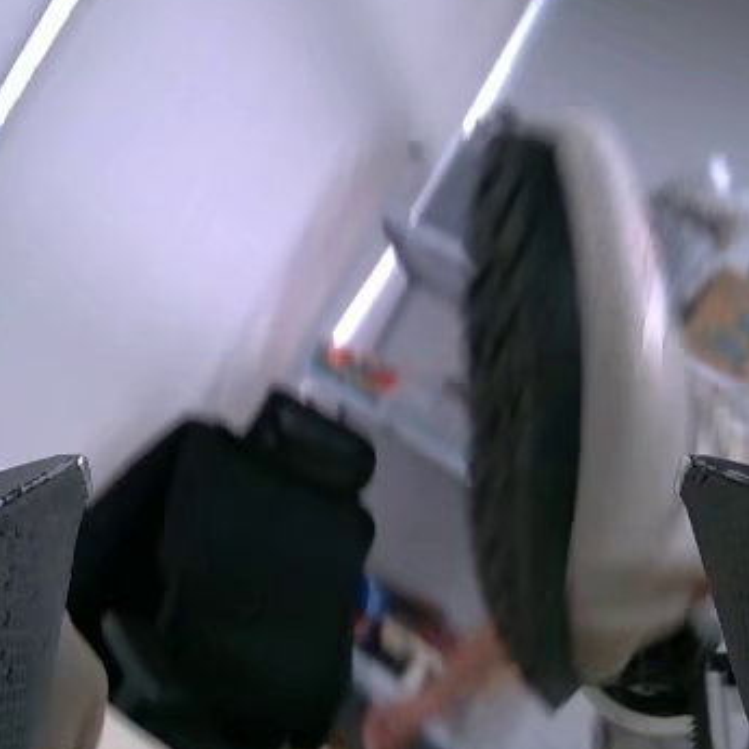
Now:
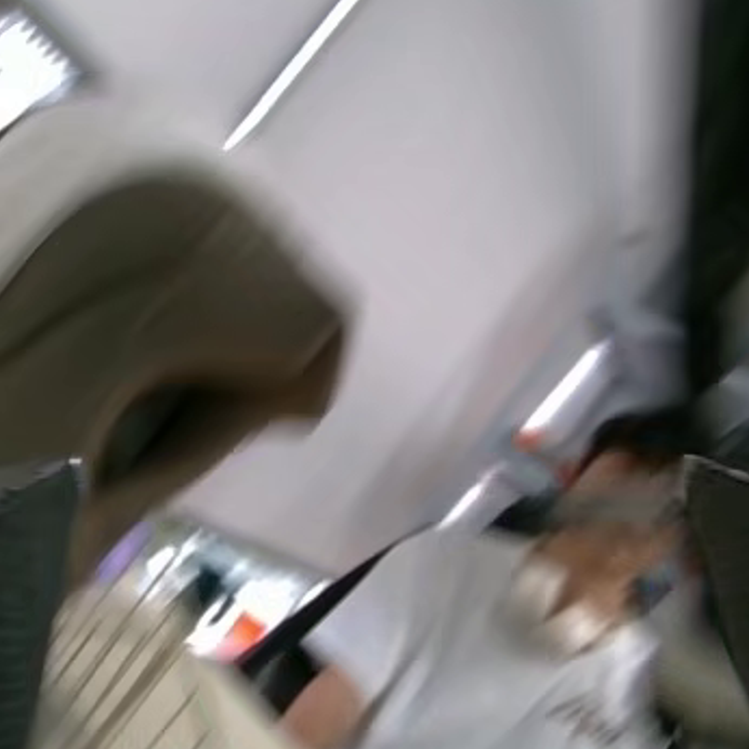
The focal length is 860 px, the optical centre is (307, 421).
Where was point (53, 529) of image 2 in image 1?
on the gripper
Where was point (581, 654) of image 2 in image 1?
hidden
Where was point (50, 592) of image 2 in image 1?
on the gripper
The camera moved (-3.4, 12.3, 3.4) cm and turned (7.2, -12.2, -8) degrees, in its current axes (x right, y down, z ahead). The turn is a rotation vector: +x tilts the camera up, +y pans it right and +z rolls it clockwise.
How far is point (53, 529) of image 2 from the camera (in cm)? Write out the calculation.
Match in image 1: it moves with the camera, so can't triangulate
Depth ≈ 9.5 cm
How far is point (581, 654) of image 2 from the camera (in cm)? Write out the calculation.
Match in image 1: hidden, so can't triangulate
Depth ≈ 91.9 cm
